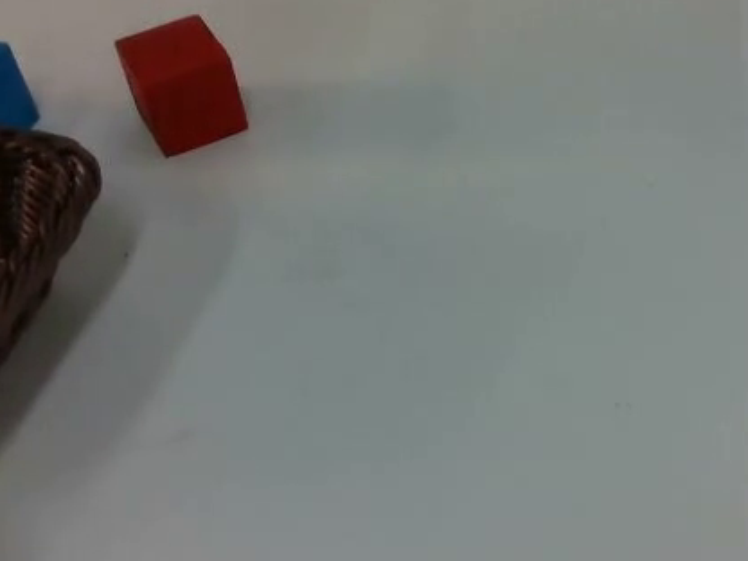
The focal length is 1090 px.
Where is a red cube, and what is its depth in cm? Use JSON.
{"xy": [180, 74], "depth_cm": 57.9}
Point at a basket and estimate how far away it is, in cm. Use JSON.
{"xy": [17, 187], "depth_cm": 52.5}
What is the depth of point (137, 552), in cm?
44.7
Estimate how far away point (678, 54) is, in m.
0.659
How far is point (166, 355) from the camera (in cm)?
51.6
